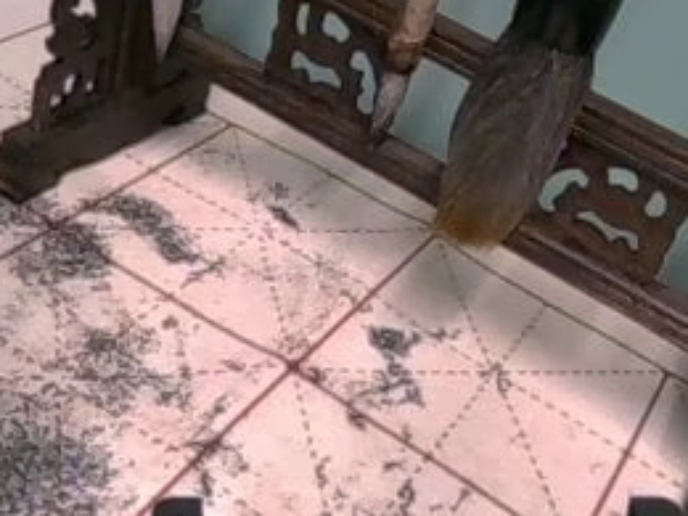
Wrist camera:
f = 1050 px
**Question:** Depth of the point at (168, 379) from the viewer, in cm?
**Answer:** Looks like 31.2 cm.

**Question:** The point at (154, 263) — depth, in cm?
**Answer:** Approximately 35.0 cm.

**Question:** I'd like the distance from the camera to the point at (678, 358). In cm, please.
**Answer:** The depth is 37.6 cm.

